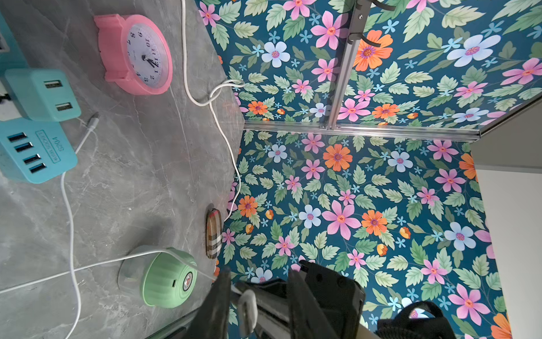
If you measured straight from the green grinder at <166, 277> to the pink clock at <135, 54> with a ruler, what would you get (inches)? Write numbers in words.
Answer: Thirteen inches.
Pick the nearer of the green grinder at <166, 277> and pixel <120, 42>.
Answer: Pixel <120, 42>.
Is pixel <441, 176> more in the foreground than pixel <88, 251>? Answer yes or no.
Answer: No.
